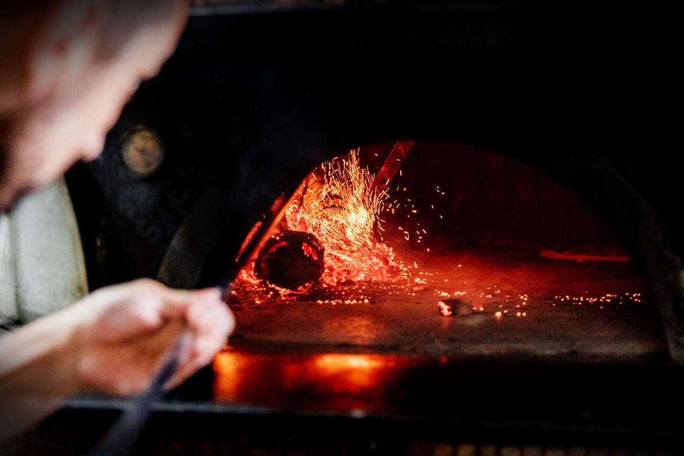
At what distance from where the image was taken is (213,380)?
1.65m

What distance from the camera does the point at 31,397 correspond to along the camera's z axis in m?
0.95

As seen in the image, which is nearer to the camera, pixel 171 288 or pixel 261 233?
pixel 171 288

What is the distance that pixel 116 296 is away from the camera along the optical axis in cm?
107

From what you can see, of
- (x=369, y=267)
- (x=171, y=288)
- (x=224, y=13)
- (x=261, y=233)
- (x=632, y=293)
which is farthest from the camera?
(x=369, y=267)

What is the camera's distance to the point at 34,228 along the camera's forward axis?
6.59ft

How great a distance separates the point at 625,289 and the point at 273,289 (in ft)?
8.97

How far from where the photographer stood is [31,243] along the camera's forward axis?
204 centimetres

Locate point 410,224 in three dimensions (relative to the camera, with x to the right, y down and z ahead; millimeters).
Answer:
(808, -44, 4402)

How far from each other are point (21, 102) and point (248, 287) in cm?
236

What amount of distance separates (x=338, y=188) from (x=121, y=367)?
315cm

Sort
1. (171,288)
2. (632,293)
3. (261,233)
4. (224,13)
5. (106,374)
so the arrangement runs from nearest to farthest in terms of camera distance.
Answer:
1. (106,374)
2. (224,13)
3. (171,288)
4. (261,233)
5. (632,293)

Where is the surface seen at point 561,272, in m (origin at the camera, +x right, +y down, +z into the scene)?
(2.03, 0.41, 3.47)

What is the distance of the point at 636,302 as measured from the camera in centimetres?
254

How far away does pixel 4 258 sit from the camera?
219cm

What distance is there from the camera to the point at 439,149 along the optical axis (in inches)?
168

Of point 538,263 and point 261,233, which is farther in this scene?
point 538,263

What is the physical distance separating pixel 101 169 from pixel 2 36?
1.17 meters

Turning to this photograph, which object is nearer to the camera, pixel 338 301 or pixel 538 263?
pixel 338 301

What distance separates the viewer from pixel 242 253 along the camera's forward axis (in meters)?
2.06

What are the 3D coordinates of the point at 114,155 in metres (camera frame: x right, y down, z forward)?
(-1.09, -0.35, 1.80)

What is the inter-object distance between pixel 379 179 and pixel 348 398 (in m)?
3.05

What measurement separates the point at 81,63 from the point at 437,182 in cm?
390
